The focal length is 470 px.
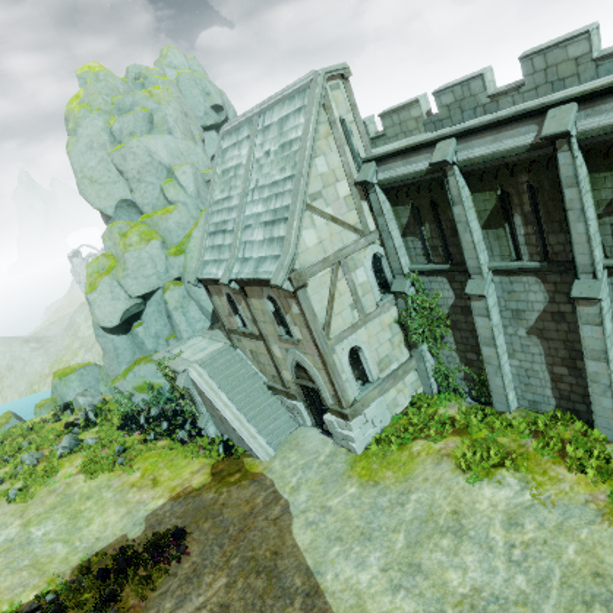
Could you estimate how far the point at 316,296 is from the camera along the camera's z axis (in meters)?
17.0

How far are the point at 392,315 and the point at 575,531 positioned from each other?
10.0 meters

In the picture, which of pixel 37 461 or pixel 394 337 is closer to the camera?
pixel 394 337

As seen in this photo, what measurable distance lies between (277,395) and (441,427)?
333 inches

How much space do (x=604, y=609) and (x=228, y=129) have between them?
22100mm

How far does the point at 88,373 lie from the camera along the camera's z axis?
3426 centimetres

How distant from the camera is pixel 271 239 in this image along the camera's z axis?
693 inches

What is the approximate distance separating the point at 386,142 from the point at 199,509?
57.5 feet

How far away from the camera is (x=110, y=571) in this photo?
58.0 ft

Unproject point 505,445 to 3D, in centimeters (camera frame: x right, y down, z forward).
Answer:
(654, 455, 1470)

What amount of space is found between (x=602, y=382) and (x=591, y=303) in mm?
2520

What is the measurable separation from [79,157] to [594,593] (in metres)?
33.5

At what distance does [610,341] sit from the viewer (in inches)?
493

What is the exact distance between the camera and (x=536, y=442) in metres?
14.3

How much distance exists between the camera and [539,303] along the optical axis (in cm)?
1422

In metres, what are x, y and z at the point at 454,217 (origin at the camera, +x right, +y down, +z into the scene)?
(4.89, -2.93, 14.97)

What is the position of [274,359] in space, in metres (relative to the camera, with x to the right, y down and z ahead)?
(-1.33, 2.33, 20.90)

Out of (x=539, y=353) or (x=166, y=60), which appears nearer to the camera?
(x=539, y=353)

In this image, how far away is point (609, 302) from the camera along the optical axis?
12361mm

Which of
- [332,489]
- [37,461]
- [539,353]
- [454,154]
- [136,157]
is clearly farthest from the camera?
[136,157]

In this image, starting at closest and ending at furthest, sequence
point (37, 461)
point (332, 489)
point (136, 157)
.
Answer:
point (332, 489) < point (37, 461) < point (136, 157)

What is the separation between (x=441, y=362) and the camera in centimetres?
1885

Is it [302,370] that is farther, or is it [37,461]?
[37,461]
